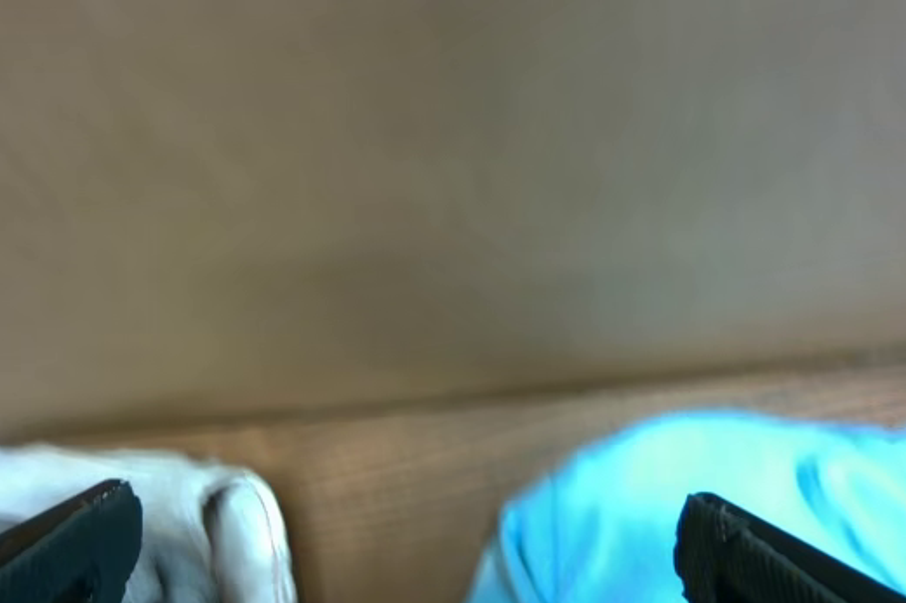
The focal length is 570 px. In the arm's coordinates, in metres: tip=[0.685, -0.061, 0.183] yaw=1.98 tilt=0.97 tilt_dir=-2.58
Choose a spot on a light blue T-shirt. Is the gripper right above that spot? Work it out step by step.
Light blue T-shirt: at (856, 487)
Spot straight below the gripper: (491, 576)
Gap right in the picture ≈ 0.141 m
Gap up in the picture ≈ 0.029 m
Picture right, in the arm's axes = (cos(yaw), sin(yaw)) = (cos(1.98), sin(1.98)) = (-0.398, 0.917)
Picture up, in the arm's axes = (-sin(yaw), cos(yaw)) = (-0.917, -0.398)
Move = gap right * picture right + gap up * picture up = 0.141 * (-0.398, 0.917) + 0.029 * (-0.917, -0.398) = (-0.083, 0.118) m
Goal = tip + move = (0.685, -0.061) + (-0.083, 0.118) = (0.602, 0.057) m
Length of the move = sqrt((-0.083)^2 + 0.118^2) = 0.144 m
Lined up (within 0.02 m)? 0.144 >= 0.02, so no
